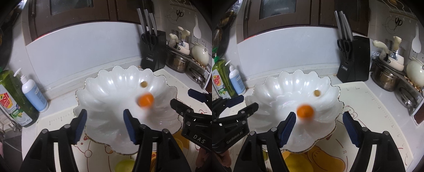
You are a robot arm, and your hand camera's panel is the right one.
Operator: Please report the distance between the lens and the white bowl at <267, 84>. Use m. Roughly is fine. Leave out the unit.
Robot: 0.26
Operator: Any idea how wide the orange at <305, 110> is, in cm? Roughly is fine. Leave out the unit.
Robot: 5
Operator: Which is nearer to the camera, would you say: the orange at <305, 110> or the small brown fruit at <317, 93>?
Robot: orange
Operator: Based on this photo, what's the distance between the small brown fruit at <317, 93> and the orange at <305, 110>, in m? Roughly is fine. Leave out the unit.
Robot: 0.07
